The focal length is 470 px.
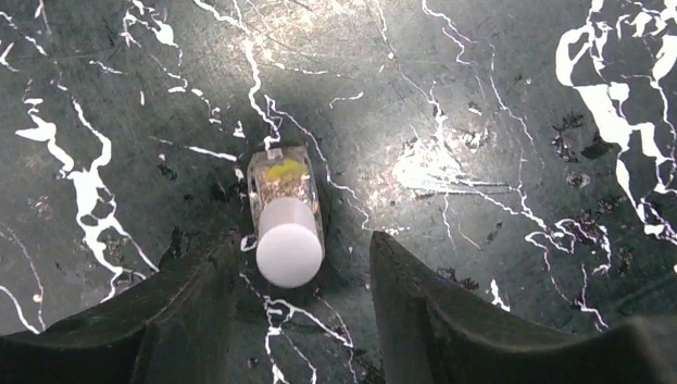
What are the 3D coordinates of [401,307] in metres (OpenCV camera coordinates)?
(0.013, 0.024, 0.098)

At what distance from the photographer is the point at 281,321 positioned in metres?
0.19

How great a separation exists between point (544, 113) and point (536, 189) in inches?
1.16

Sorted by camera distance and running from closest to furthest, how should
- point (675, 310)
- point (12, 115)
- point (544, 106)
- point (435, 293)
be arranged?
point (435, 293) → point (12, 115) → point (544, 106) → point (675, 310)

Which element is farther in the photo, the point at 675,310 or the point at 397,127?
the point at 675,310

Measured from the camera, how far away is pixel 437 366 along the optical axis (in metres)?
0.07

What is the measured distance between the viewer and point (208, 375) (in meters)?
0.10

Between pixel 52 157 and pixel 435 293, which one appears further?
pixel 52 157

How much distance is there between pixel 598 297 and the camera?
201mm

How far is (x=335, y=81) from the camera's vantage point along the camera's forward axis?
0.554ft

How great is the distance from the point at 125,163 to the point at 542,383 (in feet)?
0.51

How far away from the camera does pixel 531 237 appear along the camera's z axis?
0.19 m

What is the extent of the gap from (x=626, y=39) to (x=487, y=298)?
111 mm

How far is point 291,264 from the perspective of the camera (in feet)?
0.40

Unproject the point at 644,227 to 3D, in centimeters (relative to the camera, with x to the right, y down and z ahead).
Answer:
(12.4, 1.4, 19.6)

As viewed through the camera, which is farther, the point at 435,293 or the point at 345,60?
the point at 345,60

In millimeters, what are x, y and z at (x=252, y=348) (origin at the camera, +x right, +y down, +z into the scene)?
(-35, 63, 188)

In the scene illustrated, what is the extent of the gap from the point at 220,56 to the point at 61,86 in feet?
0.19

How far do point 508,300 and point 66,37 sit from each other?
194 millimetres

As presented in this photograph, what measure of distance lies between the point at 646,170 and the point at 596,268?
0.142 feet

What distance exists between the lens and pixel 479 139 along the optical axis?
18.0 cm

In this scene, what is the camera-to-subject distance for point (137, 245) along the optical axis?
173mm

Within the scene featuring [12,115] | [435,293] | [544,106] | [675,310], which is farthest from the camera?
[675,310]
